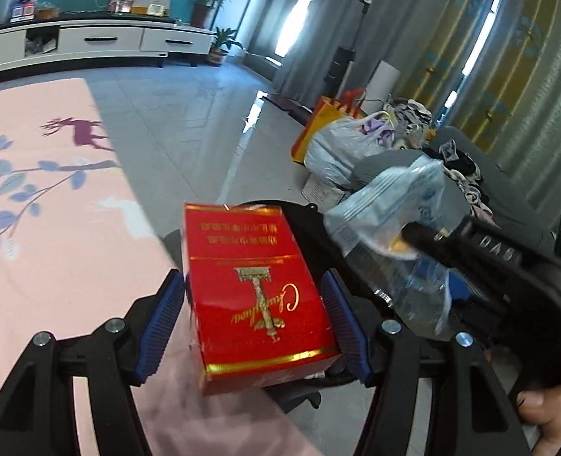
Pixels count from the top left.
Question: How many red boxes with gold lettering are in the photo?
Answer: Just one

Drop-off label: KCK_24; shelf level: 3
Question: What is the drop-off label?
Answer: The drop-off label is KCK_24.

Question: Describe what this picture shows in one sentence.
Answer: A robot gripper holds a red box with gold lettering beside a table with a pink floral cover, while another gripper on the right holds a clear plastic item in a living room with a shiny tiled floor and grey curtains.

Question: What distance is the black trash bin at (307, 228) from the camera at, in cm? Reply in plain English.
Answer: The z-distance from the camera to the black trash bin at (307, 228) is 33.5 centimetres.

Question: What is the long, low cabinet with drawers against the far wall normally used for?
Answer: It is normally used for storing household items and for setting things such as a television on top.

